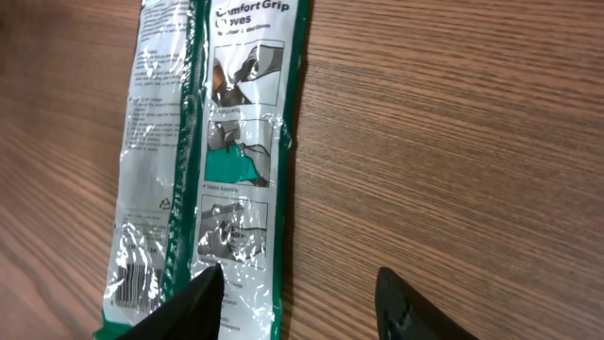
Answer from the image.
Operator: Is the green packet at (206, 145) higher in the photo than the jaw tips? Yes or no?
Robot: Yes.
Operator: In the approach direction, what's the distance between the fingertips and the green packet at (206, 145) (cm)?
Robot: The green packet at (206, 145) is 11.2 cm ahead.
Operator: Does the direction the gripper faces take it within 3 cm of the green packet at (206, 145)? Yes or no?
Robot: no
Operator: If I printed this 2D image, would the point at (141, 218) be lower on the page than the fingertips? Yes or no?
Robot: No.
